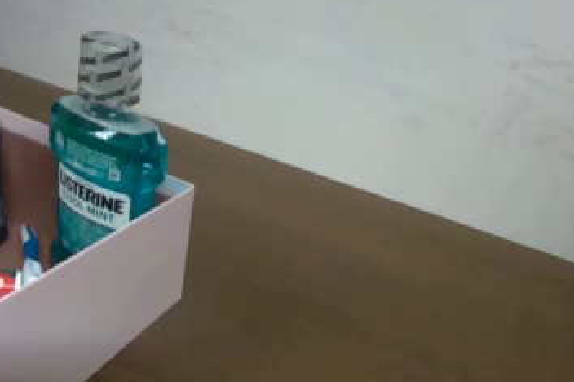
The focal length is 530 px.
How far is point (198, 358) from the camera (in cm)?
34.1
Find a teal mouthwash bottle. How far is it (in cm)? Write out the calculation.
Position in the image: (105, 141)
Edges: (53, 147), (165, 145)
Apparent size = √((165 − 53)² + (147 − 145)²) = 112 px
Physical size ≈ 6.7 cm
Depth = focal length × physical size / apparent size = 530 × 6.7 / 112 = 31.7 cm
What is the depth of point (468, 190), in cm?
61.4
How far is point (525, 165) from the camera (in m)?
0.584
